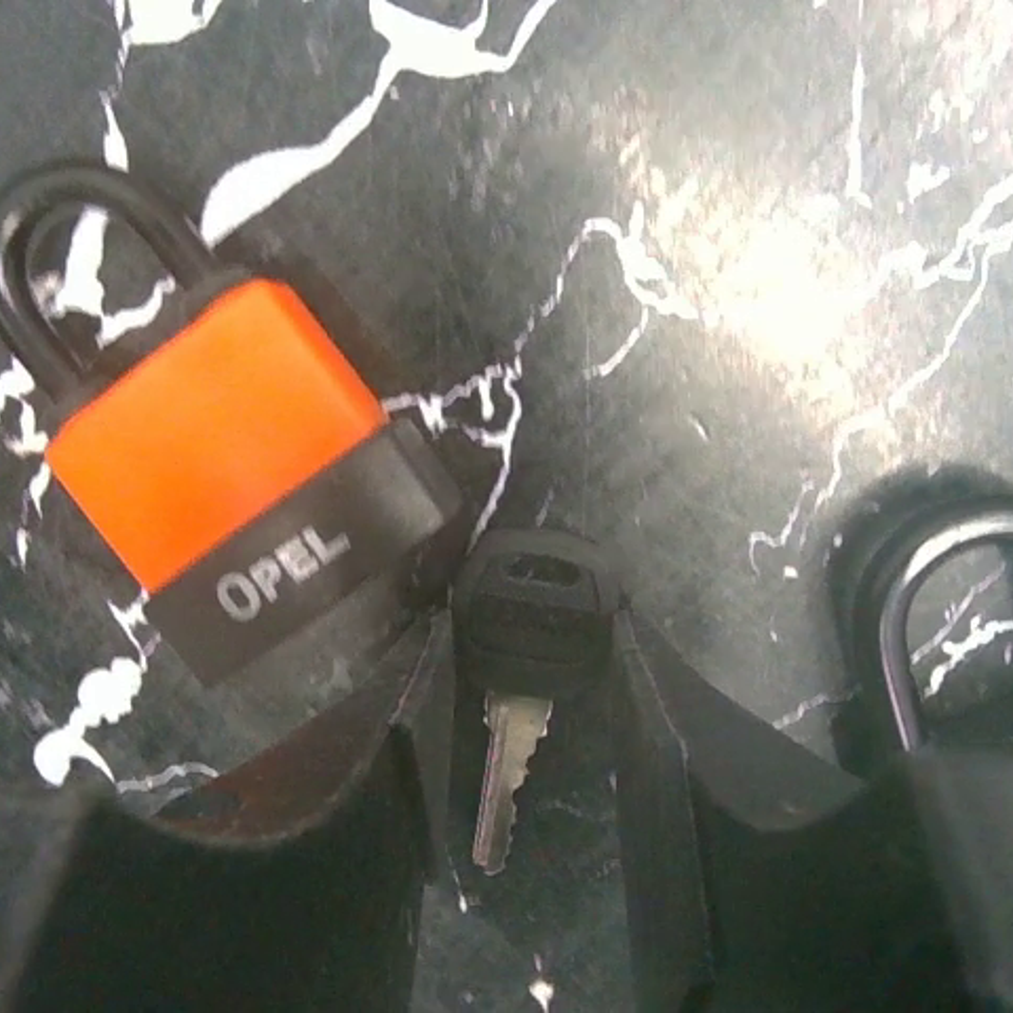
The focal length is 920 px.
(1) If I want to set a napkin beside the key at [537, 589] on the side away from the padlock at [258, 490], which side of the key at [537, 589] is that in the image, left or right?
(a) left
(b) right
Solution: (b)
(2) For the padlock to come early in a sideways sweep across the picture, which side should the sweep start on, right or left?
(a) right
(b) left
Solution: (b)
